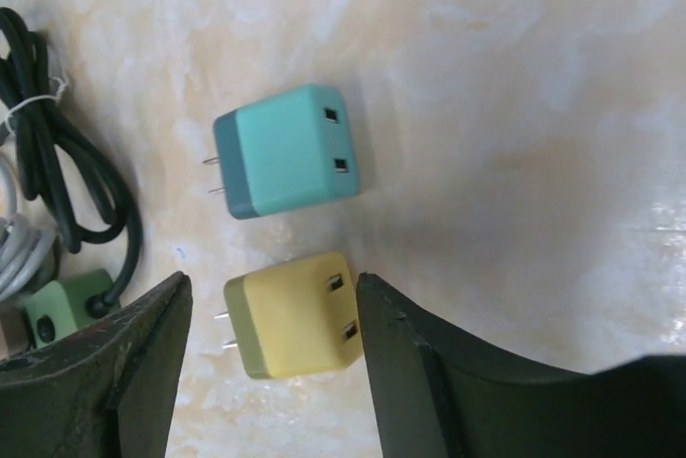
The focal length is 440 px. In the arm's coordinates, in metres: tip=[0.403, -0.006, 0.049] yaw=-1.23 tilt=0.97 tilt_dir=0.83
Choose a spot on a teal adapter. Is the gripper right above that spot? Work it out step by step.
Teal adapter: at (284, 145)
Where the gripper would land: (278, 278)
Error right in the image ≈ 0.000 m
Error up in the image ≈ 0.046 m
Image right, in the arm's axes = (cos(yaw), sin(yaw)) = (cos(-1.23), sin(-1.23)) = (0.334, -0.942)
Image up, in the arm's axes = (-sin(yaw), cos(yaw)) = (0.942, 0.334)
Move = error right × image right + error up × image up = 0.000 × (0.334, -0.942) + 0.046 × (0.942, 0.334) = (0.043, 0.015) m
Goal = tip + move = (0.403, -0.006) + (0.043, 0.015) = (0.446, 0.009) m
Distance to move = √(0.043² + 0.015²) = 0.046 m
Lined up (within 0.02 m)? 0.046 ≥ 0.02, so no
